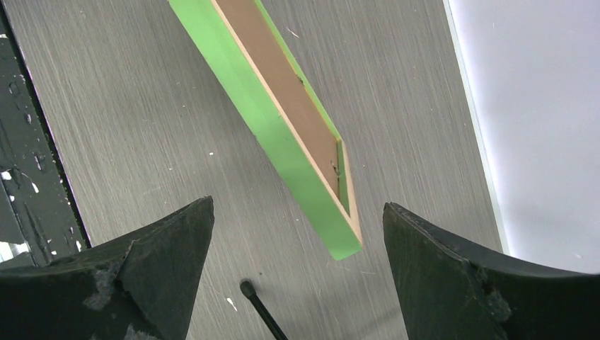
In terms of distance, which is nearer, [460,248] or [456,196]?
[460,248]

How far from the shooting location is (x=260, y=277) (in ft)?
1.609

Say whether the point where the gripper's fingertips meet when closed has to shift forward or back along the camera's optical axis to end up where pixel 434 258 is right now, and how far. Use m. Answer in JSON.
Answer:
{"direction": "back", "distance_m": 0.059}

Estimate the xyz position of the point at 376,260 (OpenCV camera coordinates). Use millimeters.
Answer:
(134, 161, 554)

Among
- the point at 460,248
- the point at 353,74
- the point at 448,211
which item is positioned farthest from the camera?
the point at 448,211

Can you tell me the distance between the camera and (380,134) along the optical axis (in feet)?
1.825

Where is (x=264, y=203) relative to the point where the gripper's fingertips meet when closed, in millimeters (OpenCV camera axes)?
(-57, 35, 341)

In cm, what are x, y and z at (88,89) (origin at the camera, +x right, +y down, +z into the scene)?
(-29.4, -11.2, 41.8)

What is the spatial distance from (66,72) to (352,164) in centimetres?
44.5

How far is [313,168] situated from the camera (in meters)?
0.161

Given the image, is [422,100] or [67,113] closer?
[67,113]

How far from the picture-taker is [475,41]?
59.3cm

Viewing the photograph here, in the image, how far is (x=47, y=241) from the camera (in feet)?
1.319

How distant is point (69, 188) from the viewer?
0.412 meters

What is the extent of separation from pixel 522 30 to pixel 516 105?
0.127 meters

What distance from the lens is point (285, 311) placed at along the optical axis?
0.502 meters

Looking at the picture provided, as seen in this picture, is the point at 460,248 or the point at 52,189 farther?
the point at 52,189

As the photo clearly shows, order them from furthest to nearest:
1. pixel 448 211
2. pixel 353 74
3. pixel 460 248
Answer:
pixel 448 211
pixel 353 74
pixel 460 248

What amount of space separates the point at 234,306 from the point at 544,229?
59.1cm

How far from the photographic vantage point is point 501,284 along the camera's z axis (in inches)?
2.38

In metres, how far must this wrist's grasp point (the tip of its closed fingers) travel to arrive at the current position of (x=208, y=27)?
0.099

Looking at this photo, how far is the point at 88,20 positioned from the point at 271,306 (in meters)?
0.499

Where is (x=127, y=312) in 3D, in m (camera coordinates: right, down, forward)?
(-0.045, 0.036, 0.078)

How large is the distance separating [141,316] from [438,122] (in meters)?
0.615

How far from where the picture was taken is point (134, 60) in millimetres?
435

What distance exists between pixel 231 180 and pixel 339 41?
0.994ft

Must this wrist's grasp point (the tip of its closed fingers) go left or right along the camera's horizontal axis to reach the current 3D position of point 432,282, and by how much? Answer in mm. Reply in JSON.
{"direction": "right", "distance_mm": 43}
